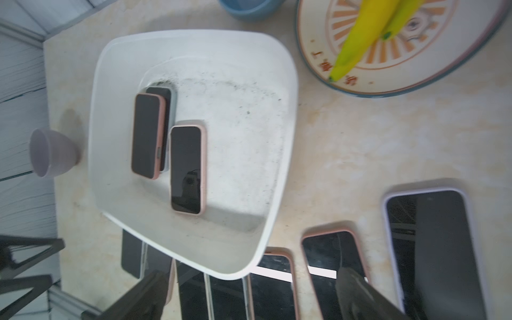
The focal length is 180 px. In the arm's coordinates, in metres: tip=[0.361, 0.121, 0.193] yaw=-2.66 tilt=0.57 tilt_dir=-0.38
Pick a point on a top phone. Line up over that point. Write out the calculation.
Top phone: at (150, 103)
Spot straight below the gripper: (300, 200)
Gap right in the picture ≈ -0.276 m
Gap up in the picture ≈ 0.151 m
Picture right, in the arm's axes = (cos(yaw), sin(yaw)) = (cos(-2.66), sin(-2.66)) = (-0.886, -0.463)
Picture up, in the arm's axes = (-sin(yaw), cos(yaw)) = (0.463, -0.886)
Move = gap right * picture right + gap up * picture up = -0.276 * (-0.886, -0.463) + 0.151 * (0.463, -0.886) = (0.314, -0.006) m
New position = tip + move = (0.361, 0.121) + (0.314, -0.006) = (0.675, 0.115) m
Distance to move = sqrt(0.314^2 + (-0.006)^2) = 0.314 m
Lined up before moving (within 0.02 m)? 0.314 >= 0.02, so no
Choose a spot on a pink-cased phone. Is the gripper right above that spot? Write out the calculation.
Pink-cased phone: at (196, 123)
Spot straight below the gripper: (300, 200)
Gap right in the picture ≈ -0.184 m
Gap up in the picture ≈ 0.113 m
Picture right, in the arm's axes = (cos(yaw), sin(yaw)) = (cos(-2.66), sin(-2.66)) = (-0.886, -0.463)
Picture up, in the arm's axes = (-sin(yaw), cos(yaw)) = (0.463, -0.886)
Move = gap right * picture right + gap up * picture up = -0.184 * (-0.886, -0.463) + 0.113 * (0.463, -0.886) = (0.215, -0.015) m
New position = tip + move = (0.361, 0.121) + (0.215, -0.015) = (0.576, 0.106) m
Distance to move = sqrt(0.215^2 + (-0.015)^2) = 0.216 m
Lined up (within 0.02 m)? 0.216 >= 0.02, so no
